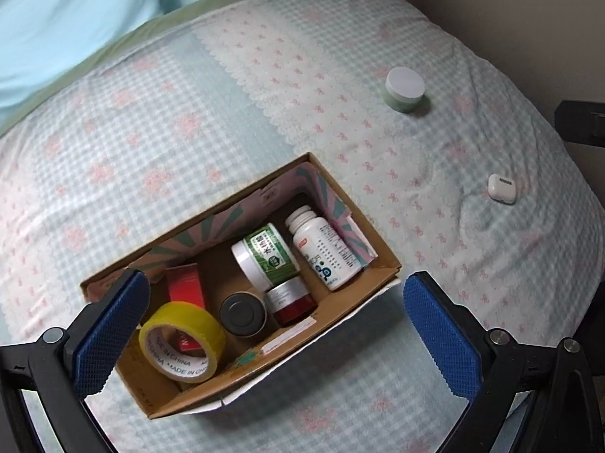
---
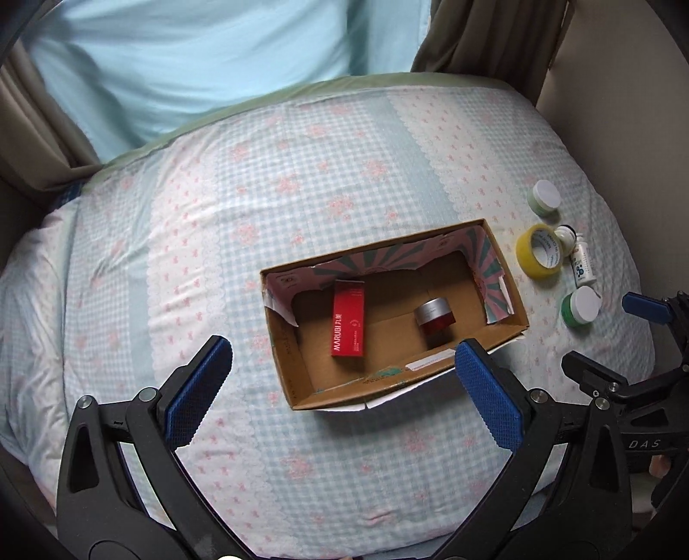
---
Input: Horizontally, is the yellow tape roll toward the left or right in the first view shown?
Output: left
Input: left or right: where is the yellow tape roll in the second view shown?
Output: right
